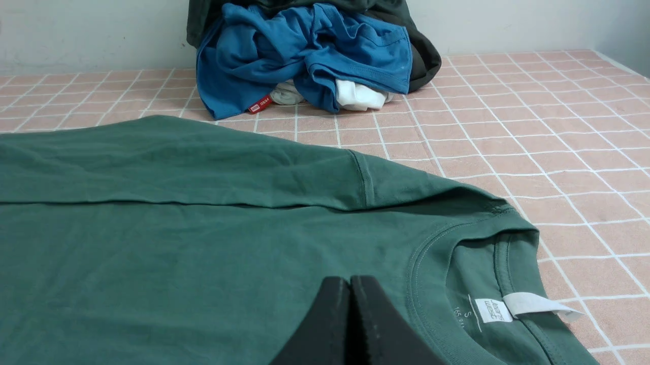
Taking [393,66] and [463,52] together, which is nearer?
[393,66]

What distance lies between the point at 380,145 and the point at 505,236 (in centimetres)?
18.5

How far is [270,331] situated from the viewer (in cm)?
29.8

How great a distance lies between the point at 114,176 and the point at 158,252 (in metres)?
0.13

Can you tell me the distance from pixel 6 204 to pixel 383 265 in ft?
1.11

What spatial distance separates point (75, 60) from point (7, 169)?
332 mm

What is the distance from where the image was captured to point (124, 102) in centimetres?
61.6

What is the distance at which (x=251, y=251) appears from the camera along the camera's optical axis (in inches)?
14.26

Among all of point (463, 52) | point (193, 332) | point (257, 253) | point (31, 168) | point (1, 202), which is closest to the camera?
point (193, 332)

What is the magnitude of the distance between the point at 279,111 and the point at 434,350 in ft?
1.28

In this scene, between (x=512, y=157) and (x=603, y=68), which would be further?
(x=603, y=68)

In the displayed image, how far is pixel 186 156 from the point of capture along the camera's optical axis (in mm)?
464

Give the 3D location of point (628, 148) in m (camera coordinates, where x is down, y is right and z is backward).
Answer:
(-0.046, 0.317, -0.499)

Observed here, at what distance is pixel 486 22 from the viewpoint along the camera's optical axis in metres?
0.74

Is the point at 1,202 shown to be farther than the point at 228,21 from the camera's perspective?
No

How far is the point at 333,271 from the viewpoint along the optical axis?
1.122ft

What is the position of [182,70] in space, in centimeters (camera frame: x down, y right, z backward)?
(-18.6, -23.5, -71.5)

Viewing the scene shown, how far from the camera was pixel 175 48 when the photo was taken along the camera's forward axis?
0.72 meters

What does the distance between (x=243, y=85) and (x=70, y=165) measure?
0.21 metres

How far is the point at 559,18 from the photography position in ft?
2.45

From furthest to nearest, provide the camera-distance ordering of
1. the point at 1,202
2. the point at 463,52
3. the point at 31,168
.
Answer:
1. the point at 463,52
2. the point at 31,168
3. the point at 1,202

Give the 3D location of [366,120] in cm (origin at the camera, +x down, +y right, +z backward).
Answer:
(-8.7, 3.9, -56.4)

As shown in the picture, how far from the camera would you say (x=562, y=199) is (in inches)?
16.61
